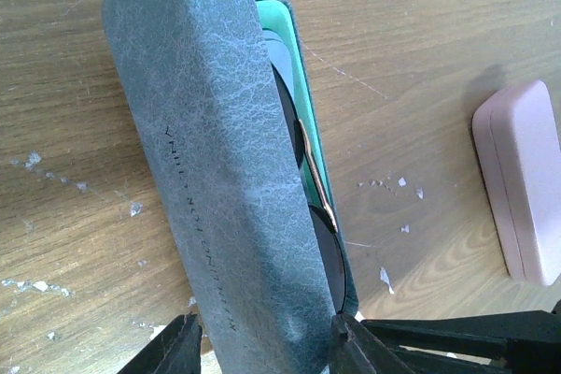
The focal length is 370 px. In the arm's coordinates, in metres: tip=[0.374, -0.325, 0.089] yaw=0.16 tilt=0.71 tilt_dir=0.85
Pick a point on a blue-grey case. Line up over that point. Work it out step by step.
Blue-grey case: pixel (189, 48)
Where the gripper would land: (262, 336)
Gap right in the picture ≈ -0.020 m
Gap up in the picture ≈ 0.069 m
Picture right, in the arm's axes = (cos(yaw), sin(yaw)) = (cos(0.16), sin(0.16)) = (0.987, 0.159)
Picture up, in the arm's axes = (-sin(yaw), cos(yaw)) = (-0.159, 0.987)
Move = gap right · picture right + gap up · picture up = -0.020 · (0.987, 0.159) + 0.069 · (-0.159, 0.987) = (-0.031, 0.065) m
Target = tip + move = (0.374, -0.325) + (-0.031, 0.065) = (0.343, -0.260) m
Length of the move = √((-0.031)² + 0.065²) = 0.072 m
Lined up already (within 0.02 m)? 0.072 ≥ 0.02, so no
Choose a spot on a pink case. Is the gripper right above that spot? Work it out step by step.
Pink case: pixel (514, 127)
Where the gripper would land: (262, 336)
Gap right in the picture ≈ 0.239 m
Gap up in the picture ≈ 0.084 m
Picture right, in the arm's axes = (cos(yaw), sin(yaw)) = (cos(0.16), sin(0.16)) = (0.987, 0.159)
Picture up, in the arm's axes = (-sin(yaw), cos(yaw)) = (-0.159, 0.987)
Move = gap right · picture right + gap up · picture up = 0.239 · (0.987, 0.159) + 0.084 · (-0.159, 0.987) = (0.223, 0.121) m
Target = tip + move = (0.374, -0.325) + (0.223, 0.121) = (0.597, -0.204) m
Length of the move = √(0.223² + 0.121²) = 0.254 m
Lined up (within 0.02 m)? 0.254 ≥ 0.02, so no
